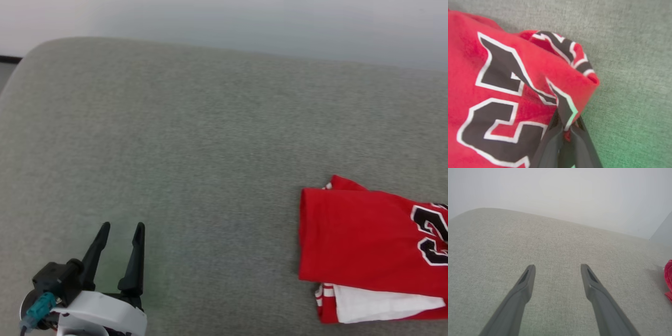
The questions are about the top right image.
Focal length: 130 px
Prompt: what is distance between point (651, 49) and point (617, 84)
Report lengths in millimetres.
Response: The distance of point (651, 49) from point (617, 84) is about 33 millimetres.

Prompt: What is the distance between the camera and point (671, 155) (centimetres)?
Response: The distance from the camera to point (671, 155) is 8 centimetres.

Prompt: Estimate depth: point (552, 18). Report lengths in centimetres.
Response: Relative to the camera, point (552, 18) sits at a depth of 11 centimetres.

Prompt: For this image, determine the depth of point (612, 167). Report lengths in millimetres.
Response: The range from the camera to point (612, 167) is 93 millimetres.

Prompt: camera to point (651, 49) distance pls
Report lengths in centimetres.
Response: Point (651, 49) is at a depth of 9 centimetres.

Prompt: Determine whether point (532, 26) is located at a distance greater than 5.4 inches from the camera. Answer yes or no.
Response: No.

